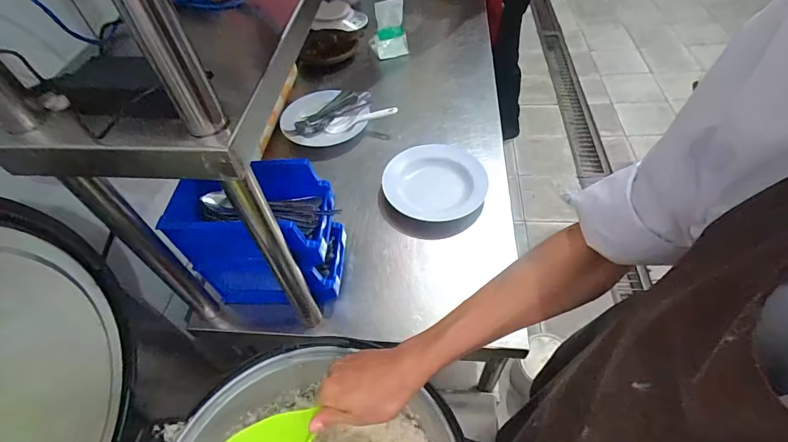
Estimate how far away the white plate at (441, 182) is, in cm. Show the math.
Edge pixels: (381, 182), (488, 182)
Physical size across the line of sight ≈ 23.5 cm
Size in the image = 488 − 381 = 107 px
Focal length ≈ 400 px
Depth = focal length × physical size / size in the image = 400 × 23.5 / 107 = 87.9 cm
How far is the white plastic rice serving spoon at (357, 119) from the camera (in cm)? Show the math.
Edge pixels: (324, 128), (398, 110)
Physical size across the line of sight ≈ 19.4 cm
Size in the image = √((398 − 324)² + (128 − 110)²) = 76 px
Depth = focal length × physical size / size in the image = 400 × 19.4 / 76 = 102.1 cm
